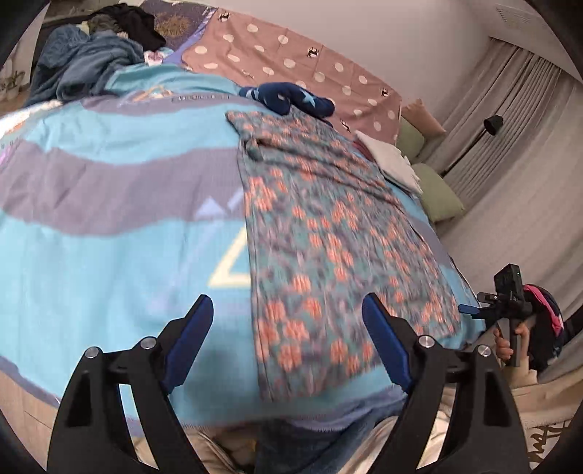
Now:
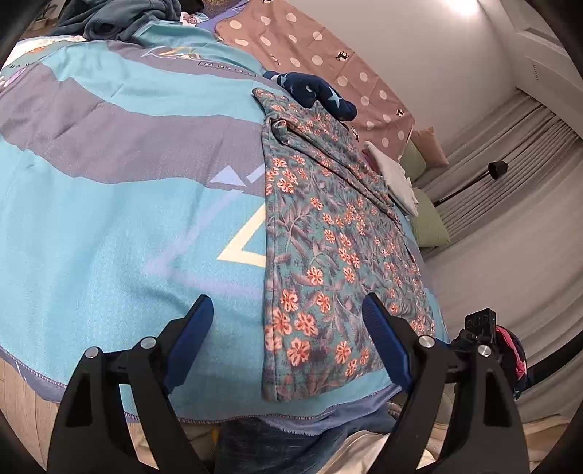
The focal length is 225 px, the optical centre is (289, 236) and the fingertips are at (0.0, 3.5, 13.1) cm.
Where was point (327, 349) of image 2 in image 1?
[321, 351]
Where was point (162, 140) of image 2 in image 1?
[149, 186]
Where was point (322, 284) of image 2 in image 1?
[310, 289]
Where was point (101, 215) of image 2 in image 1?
[108, 267]
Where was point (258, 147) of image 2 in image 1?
[235, 171]
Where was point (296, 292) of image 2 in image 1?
[283, 302]
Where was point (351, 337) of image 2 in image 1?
[346, 336]
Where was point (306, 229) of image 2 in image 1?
[289, 240]
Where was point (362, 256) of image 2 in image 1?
[356, 251]
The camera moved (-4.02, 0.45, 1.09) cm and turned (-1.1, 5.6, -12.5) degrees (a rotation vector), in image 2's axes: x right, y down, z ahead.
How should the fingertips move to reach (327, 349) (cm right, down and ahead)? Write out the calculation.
Same point in image 1: (321, 351)
Lens distortion: too large to triangulate
Estimated depth ≈ 15.5 cm
Right of the camera ≈ 3.0 cm
Down from the camera ≈ 8.7 cm
From the fingertips = (right, down, depth) − fingertips = (3.0, 8.7, 15.5) − (0.0, 3.5, 13.1) = (3.0, 5.2, 2.4) cm
Between the fingers? no
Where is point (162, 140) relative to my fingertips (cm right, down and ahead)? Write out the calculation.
Same point in image 1: (149, 186)
Lens distortion: large, but it has little effect on this depth
With the camera's turn undone = (149, 186) rotated by (1.1, -5.6, 12.5) degrees = (132, 144)
Disparity in x = 132 − 162 = -30 px
Pixels from centre = 132 − 289 = -157 px
Depth = (focal length × move right − pixels from centre × move ahead) / disparity = (225 × (-4.02) − (-157) × 1.09) / (-30) = (-904.5 − (-171.13)) / (-30) = -733.37 / (-30) = 24.4 cm
Right of the camera ≈ -16.8 cm
Down from the camera ≈ -12.7 cm
From the fingertips = (right, down, depth) − fingertips = (-16.8, -12.7, 24.4) − (0.0, 3.5, 13.1) = (-16.8, -16.2, 11.3) cm
Between the fingers? no
